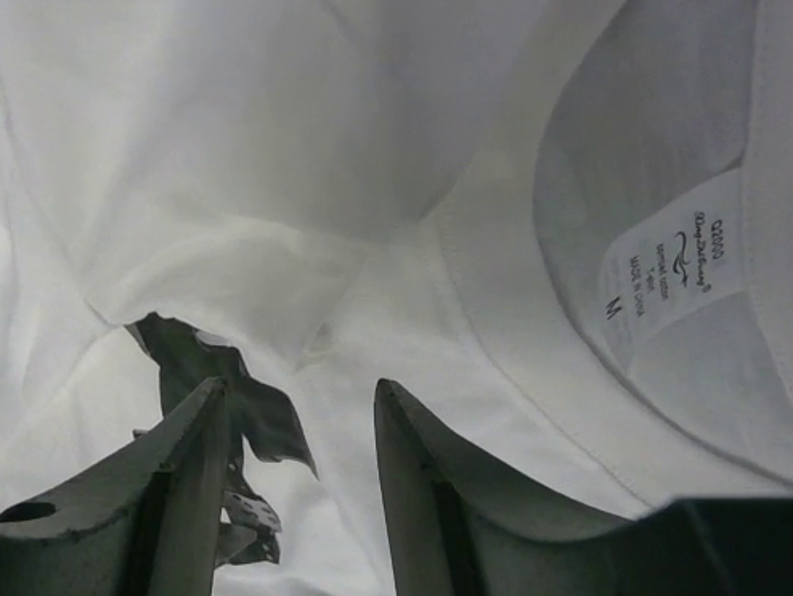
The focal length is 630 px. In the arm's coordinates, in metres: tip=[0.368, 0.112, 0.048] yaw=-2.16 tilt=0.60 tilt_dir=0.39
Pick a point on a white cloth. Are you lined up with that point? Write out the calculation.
White cloth: at (225, 129)
Going straight down, the gripper lands at: (362, 327)
Offset right in the image ~ -0.041 m
Offset up in the image ~ 0.050 m
Image right, in the arm's axes = (cos(yaw), sin(yaw)) = (cos(-2.16), sin(-2.16)) = (-0.556, -0.831)
Image up, in the arm's axes = (-sin(yaw), cos(yaw)) = (0.831, -0.556)
Move = offset right * image right + offset up * image up = -0.041 * (-0.556, -0.831) + 0.050 * (0.831, -0.556) = (0.064, 0.006) m
Goal = tip + move = (0.368, 0.112) + (0.064, 0.006) = (0.432, 0.118) m
Distance to move = sqrt(0.064**2 + 0.006**2) = 0.064 m
Lined up (within 0.02 m)? 0.064 >= 0.02, so no
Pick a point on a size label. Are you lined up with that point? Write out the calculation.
Size label: at (678, 262)
Going straight down, the gripper lands at: (362, 327)
Offset right in the image ~ 0.068 m
Offset up in the image ~ 0.041 m
Image right, in the arm's axes = (cos(yaw), sin(yaw)) = (cos(-2.16), sin(-2.16)) = (-0.556, -0.831)
Image up, in the arm's axes = (-sin(yaw), cos(yaw)) = (0.831, -0.556)
Move = offset right * image right + offset up * image up = 0.068 * (-0.556, -0.831) + 0.041 * (0.831, -0.556) = (-0.004, -0.079) m
Goal = tip + move = (0.368, 0.112) + (-0.004, -0.079) = (0.364, 0.033) m
Distance to move = sqrt((-0.004)**2 + (-0.079)**2) = 0.079 m
Lined up (within 0.02 m)? 0.079 >= 0.02, so no
